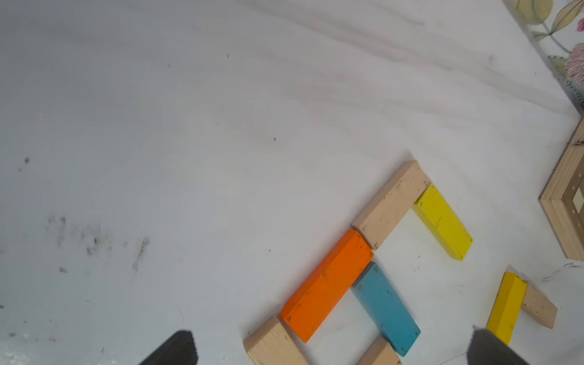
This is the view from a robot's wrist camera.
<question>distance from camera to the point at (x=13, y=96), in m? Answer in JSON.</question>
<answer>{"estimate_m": 0.183}</answer>
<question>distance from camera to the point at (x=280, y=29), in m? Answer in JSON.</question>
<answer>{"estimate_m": 0.236}</answer>
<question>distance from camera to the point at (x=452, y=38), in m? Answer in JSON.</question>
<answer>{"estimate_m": 0.303}</answer>
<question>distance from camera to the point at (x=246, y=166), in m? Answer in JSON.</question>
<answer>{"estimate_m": 0.224}</answer>
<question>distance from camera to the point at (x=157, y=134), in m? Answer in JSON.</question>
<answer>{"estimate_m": 0.206}</answer>
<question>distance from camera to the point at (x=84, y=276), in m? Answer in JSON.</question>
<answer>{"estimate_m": 0.192}</answer>
